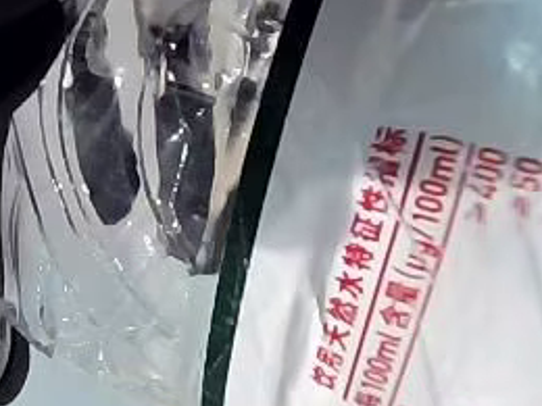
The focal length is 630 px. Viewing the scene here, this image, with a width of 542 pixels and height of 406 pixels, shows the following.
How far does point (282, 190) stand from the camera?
2.92 inches

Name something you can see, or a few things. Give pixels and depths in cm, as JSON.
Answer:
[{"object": "bottle", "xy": [440, 313], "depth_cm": 7.3}]

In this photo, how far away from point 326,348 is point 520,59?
1.53 inches

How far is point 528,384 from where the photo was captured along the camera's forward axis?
72 mm

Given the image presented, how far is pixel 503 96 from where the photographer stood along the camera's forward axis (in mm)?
70

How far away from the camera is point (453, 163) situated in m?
0.071

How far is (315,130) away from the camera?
0.073 meters

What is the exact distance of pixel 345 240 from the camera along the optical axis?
0.074 metres

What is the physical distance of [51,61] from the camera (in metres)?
0.064

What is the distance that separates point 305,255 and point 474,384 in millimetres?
22

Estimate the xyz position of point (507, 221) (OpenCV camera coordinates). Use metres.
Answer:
(0.025, 0.002, 0.070)

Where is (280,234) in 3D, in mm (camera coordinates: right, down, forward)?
(1, 4, 75)

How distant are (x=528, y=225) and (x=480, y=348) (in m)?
0.014

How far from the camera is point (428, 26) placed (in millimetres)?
72
